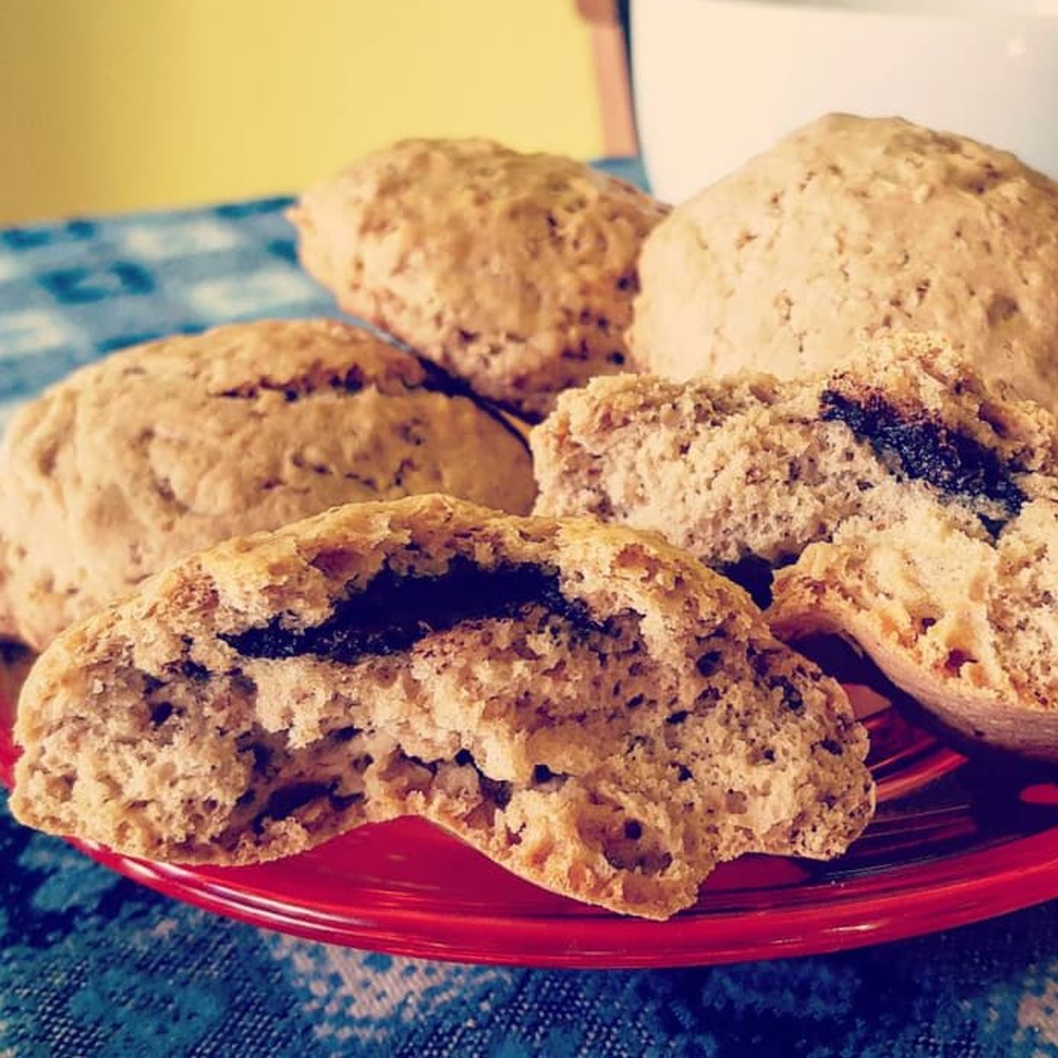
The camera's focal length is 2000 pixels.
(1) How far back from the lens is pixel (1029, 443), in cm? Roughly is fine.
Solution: 21cm
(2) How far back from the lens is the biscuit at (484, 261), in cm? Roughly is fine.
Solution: 25cm
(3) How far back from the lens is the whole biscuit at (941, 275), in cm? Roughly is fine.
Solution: 24cm
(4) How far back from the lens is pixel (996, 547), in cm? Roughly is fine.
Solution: 21cm
